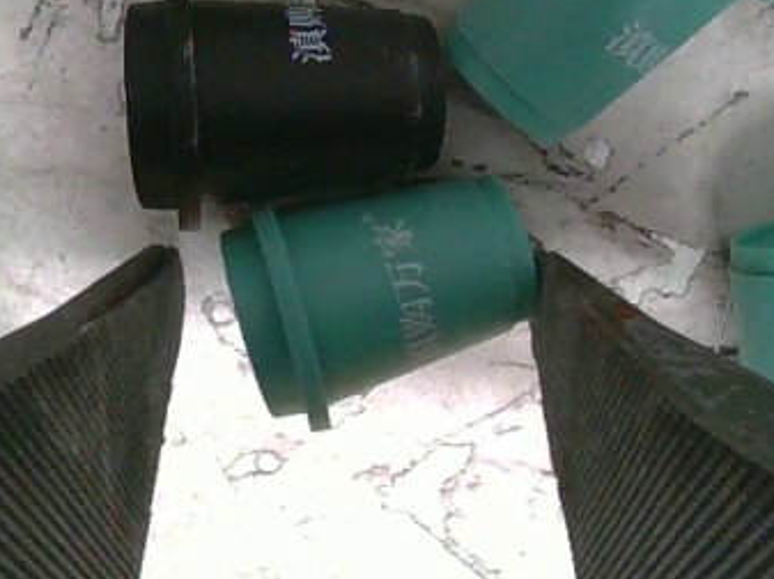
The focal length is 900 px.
Physically, the teal capsule at (382, 272) is about 4.4 cm in length.
The width across the teal capsule at (382, 272) works out to 2.7 cm.
The Euclidean distance from the black capsule at (283, 99) to the teal capsule at (382, 272) measures 2.8 cm.
The teal capsule at (382, 272) is at a depth of 12.7 cm.
